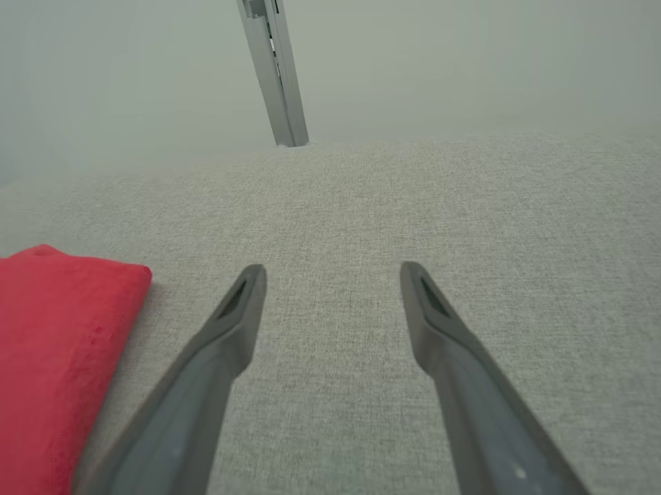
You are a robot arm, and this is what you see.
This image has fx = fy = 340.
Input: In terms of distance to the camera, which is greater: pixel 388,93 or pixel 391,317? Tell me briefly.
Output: The farther one is pixel 388,93.
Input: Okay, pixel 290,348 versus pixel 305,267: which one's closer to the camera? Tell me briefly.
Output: Pixel 290,348 is in front.
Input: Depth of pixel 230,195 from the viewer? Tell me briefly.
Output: Estimated at 304 mm.
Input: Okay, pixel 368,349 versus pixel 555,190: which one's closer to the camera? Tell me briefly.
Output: Pixel 368,349, it seems.
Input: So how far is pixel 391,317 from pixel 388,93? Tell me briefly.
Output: They're about 539 mm apart.
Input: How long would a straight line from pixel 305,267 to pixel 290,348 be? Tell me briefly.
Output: Best guess: 58 mm.
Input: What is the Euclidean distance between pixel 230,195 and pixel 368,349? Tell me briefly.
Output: Looks like 200 mm.
